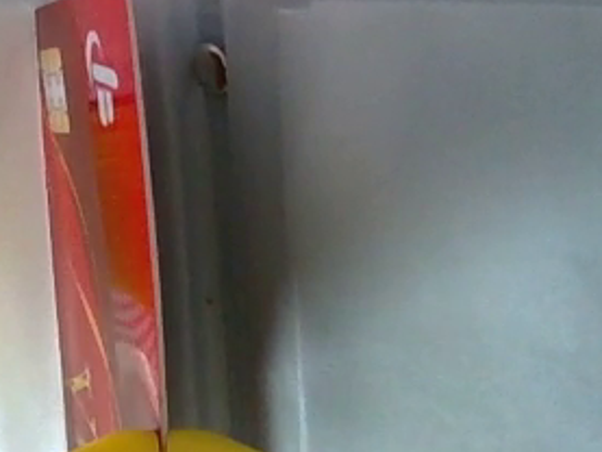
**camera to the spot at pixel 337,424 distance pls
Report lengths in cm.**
about 11.0 cm

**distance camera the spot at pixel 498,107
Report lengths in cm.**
about 8.6 cm

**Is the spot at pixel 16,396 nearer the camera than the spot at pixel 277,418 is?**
no

